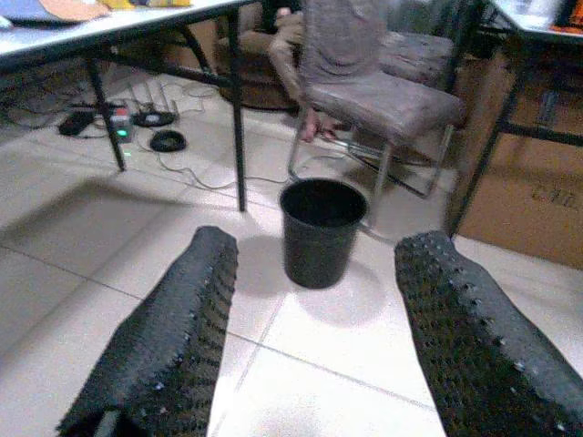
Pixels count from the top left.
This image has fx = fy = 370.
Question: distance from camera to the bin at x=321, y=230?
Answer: 94.1 centimetres

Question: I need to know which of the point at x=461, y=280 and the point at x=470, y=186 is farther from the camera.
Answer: the point at x=470, y=186

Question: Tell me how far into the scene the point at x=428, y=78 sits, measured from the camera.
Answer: 152.5 centimetres

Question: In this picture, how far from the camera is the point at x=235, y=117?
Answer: 115.8 centimetres

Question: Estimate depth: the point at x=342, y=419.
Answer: 83.6 centimetres

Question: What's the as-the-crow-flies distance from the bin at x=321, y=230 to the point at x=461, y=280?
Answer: 86.9 centimetres

